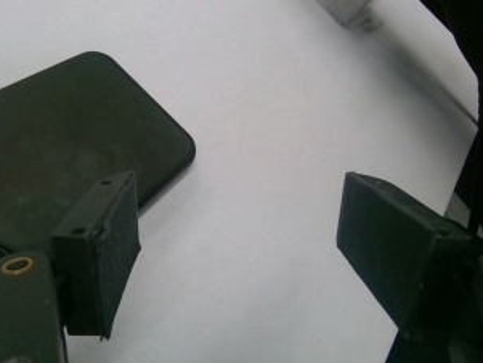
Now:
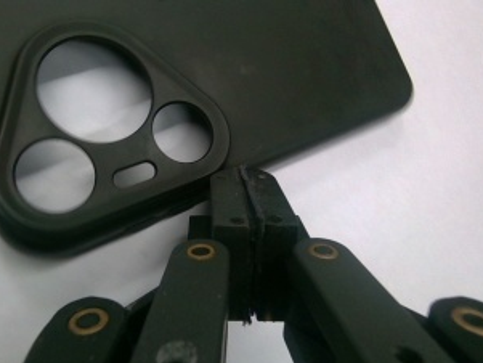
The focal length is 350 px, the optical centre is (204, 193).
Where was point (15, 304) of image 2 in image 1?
out of view
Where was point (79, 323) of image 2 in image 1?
on the gripper
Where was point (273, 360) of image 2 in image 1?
out of view
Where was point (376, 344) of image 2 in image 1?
on the gripper
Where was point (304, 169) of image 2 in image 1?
hidden
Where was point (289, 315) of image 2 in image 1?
on the gripper
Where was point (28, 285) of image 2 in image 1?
out of view
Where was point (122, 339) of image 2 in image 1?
on the gripper
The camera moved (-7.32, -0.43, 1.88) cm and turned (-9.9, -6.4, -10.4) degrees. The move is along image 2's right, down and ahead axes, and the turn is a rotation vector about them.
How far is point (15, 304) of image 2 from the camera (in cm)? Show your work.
Match in image 1: out of view, so can't triangulate
Estimated depth ≈ 8.6 cm
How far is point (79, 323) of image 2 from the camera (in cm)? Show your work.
Match in image 1: it moves with the camera, so can't triangulate
Estimated depth ≈ 5.6 cm
